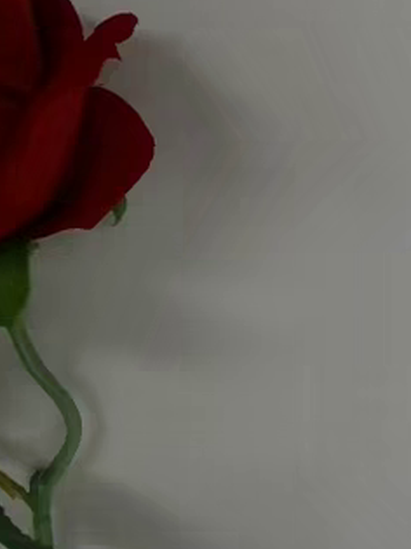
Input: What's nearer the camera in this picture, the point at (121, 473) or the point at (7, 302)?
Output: The point at (7, 302)
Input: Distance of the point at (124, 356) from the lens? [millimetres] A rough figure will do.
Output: 195 mm
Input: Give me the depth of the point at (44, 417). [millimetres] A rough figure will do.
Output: 206 mm
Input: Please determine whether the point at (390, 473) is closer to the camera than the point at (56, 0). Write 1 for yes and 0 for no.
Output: 0
